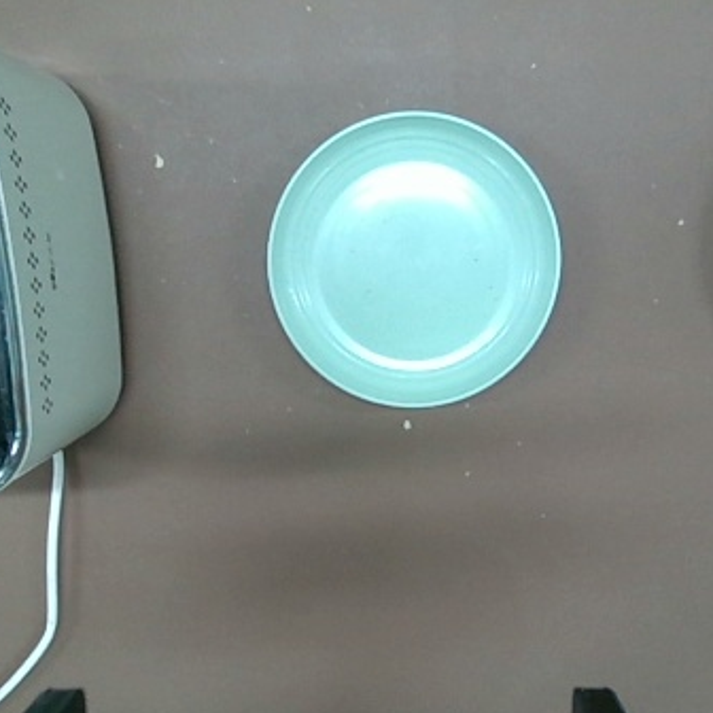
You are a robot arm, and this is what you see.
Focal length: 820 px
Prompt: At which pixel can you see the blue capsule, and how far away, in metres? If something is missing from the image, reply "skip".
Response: skip

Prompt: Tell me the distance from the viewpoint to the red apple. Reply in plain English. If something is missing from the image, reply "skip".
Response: skip

Prompt: At which pixel can you see a toaster, and how far away, in metres? If something is missing from the image, reply "skip".
Response: column 39, row 238, 0.448 metres

Prompt: is there a mint-green plate here
Reply YES or NO.
Response: YES.

